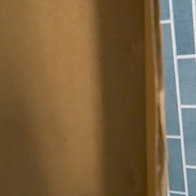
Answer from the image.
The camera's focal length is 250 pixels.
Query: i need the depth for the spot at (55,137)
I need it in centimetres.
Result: 12.1 cm.
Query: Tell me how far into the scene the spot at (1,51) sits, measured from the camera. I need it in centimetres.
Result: 12.0 cm.
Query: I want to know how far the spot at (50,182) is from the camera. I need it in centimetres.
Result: 12.5 cm.
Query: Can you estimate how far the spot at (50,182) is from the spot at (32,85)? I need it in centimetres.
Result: 4.2 cm.
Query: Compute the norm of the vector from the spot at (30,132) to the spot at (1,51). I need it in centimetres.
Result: 3.6 cm.
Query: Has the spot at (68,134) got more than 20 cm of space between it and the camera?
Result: No.
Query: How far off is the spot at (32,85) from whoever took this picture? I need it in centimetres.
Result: 12.0 cm.
